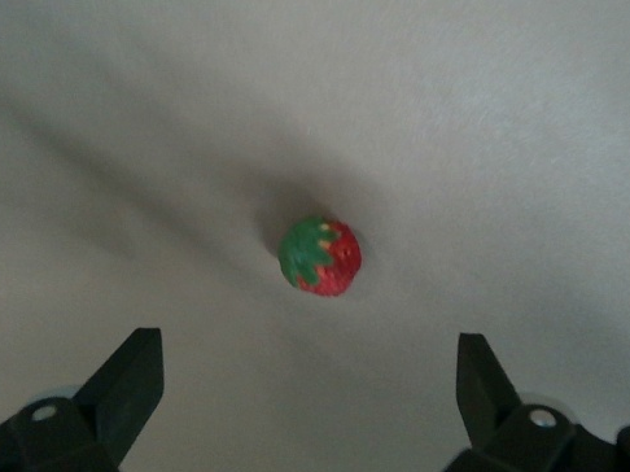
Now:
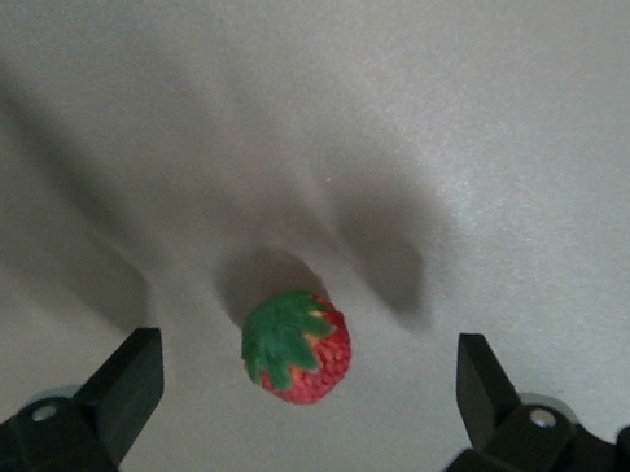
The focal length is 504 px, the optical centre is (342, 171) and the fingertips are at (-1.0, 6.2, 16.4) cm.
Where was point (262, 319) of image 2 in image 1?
[287, 240]
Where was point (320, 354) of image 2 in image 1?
[333, 253]
